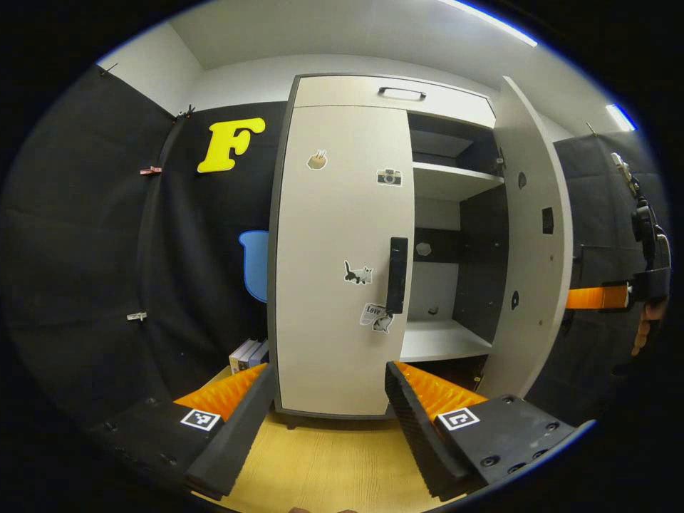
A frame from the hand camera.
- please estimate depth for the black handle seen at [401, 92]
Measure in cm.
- 39.1 centimetres
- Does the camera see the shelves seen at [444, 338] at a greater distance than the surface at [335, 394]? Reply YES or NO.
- YES
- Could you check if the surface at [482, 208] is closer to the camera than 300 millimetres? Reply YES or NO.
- NO
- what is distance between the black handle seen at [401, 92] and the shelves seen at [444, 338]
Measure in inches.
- 28.1 inches
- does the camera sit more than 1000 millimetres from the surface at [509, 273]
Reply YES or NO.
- NO
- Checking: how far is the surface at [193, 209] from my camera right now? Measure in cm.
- 75.7 centimetres
